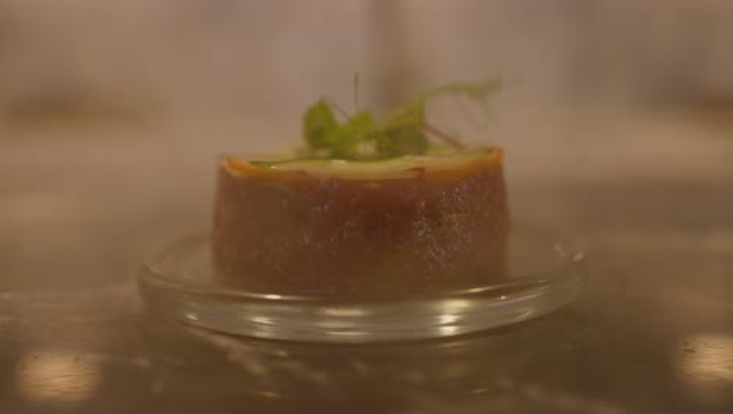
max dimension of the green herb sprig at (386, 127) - 64mm.
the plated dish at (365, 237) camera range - 415mm.
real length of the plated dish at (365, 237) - 129mm.
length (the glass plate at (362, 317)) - 123mm.
